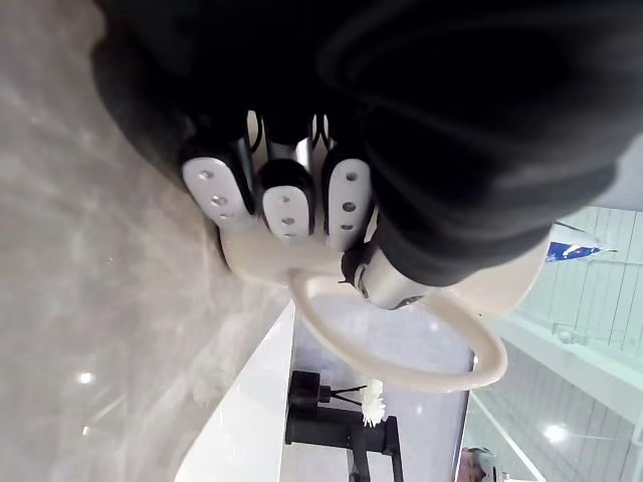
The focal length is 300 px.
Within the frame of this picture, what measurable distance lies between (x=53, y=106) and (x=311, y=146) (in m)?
0.07

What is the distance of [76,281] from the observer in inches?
2.96

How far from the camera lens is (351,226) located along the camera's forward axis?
106mm

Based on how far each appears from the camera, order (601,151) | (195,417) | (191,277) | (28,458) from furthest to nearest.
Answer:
(195,417), (191,277), (28,458), (601,151)

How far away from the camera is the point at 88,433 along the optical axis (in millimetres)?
88

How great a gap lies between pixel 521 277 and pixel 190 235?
0.15 m

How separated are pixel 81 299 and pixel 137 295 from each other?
2.1 centimetres

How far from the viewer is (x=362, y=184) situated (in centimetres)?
8.6

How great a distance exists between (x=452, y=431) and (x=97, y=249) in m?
0.65

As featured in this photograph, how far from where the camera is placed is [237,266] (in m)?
0.16

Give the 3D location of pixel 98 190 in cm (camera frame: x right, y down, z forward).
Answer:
(-5.8, -1.6, 7.7)

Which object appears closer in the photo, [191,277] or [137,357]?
[137,357]

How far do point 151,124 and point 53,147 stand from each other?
0.103ft

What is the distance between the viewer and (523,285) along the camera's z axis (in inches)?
5.78

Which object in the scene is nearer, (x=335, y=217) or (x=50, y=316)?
(x=50, y=316)

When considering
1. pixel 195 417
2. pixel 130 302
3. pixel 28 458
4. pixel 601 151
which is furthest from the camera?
pixel 195 417

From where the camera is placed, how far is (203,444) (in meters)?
0.25

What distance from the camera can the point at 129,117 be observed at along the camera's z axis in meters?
0.08

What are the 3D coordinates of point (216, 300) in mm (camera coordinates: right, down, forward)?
(-61, 26, 163)

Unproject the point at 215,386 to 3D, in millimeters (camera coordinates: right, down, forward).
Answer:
(-71, 83, 188)

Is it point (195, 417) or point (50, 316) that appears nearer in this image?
point (50, 316)

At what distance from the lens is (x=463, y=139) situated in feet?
0.16

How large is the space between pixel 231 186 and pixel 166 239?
0.03 m
